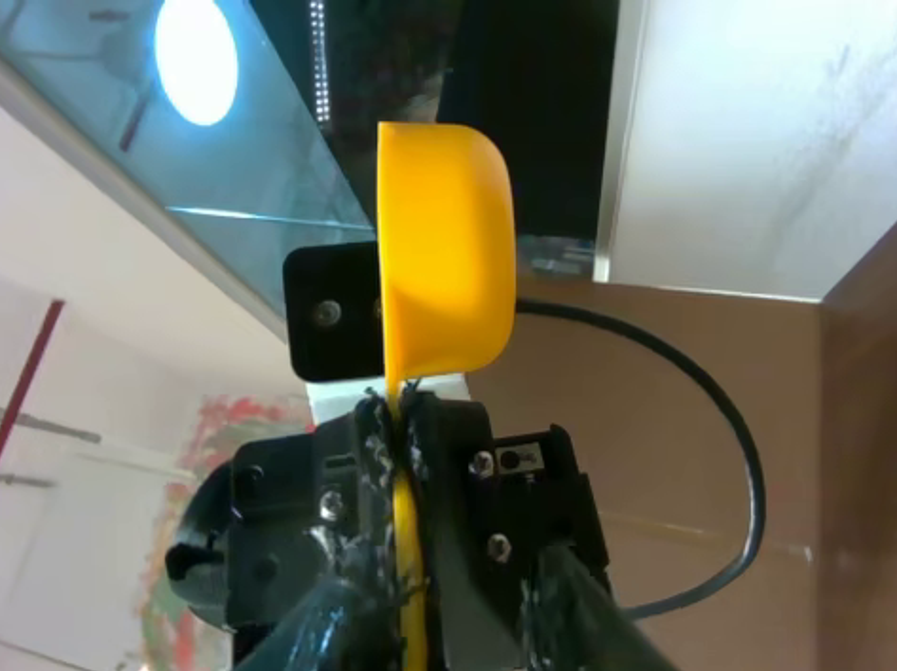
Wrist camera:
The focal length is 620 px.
How wide do my fingers need to spread to hold the scoop located at <446, 235> in cm?
approximately 2.7 cm

The scoop located at <446, 235>: how long in cm?
approximately 5.3 cm

what depth is the scoop located at <446, 235> at
Give it in cm.
approximately 12.4 cm

